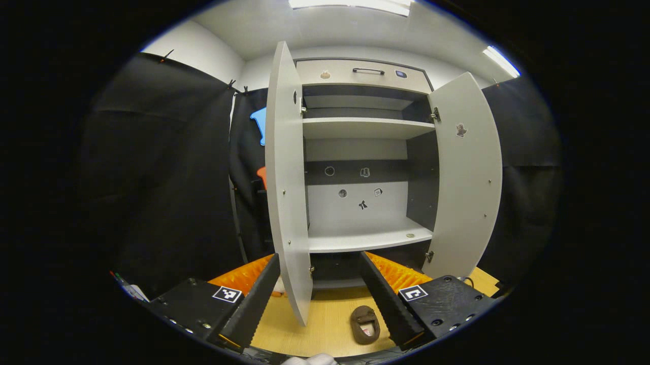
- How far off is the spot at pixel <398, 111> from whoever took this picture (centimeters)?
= 70.6
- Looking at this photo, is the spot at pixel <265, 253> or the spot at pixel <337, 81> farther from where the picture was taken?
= spot at pixel <265, 253>
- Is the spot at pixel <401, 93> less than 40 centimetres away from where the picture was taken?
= no
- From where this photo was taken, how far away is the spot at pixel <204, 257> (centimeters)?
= 67.4
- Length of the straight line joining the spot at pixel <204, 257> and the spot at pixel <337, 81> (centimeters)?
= 119.5
